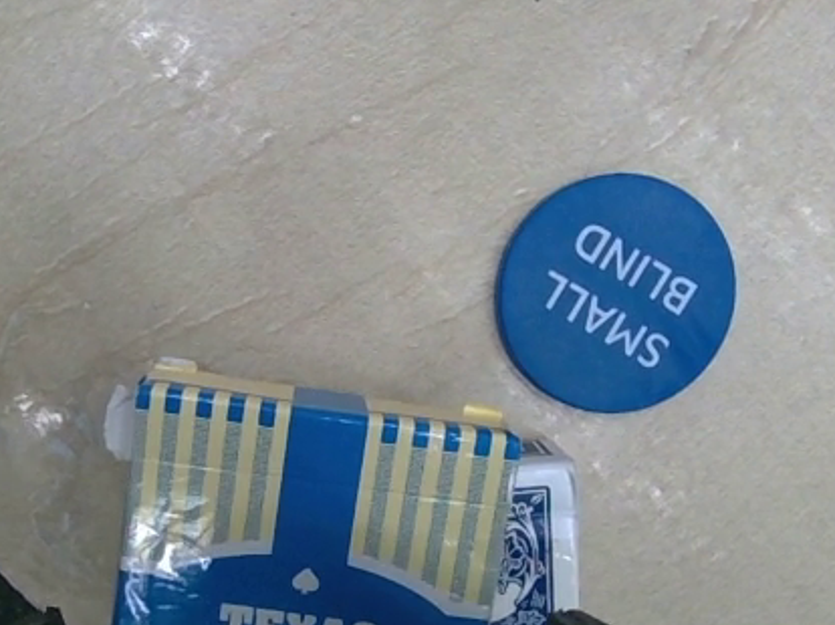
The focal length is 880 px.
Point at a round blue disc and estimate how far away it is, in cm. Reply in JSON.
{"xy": [616, 291], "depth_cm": 17.8}
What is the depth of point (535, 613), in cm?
17.5
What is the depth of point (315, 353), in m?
0.184
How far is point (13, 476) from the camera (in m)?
0.189
